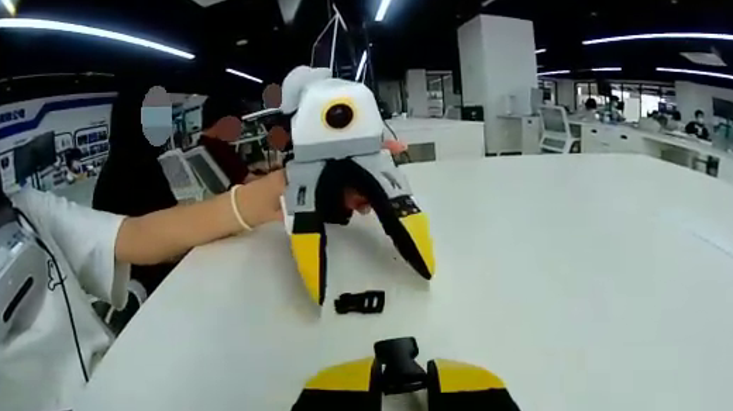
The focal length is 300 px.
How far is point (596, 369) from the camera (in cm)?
11.0
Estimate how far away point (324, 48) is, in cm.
93.4
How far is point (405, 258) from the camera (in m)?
0.21
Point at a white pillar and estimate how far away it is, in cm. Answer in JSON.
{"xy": [496, 45], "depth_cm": 395.7}
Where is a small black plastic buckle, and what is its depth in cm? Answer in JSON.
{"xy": [371, 301], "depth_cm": 17.7}
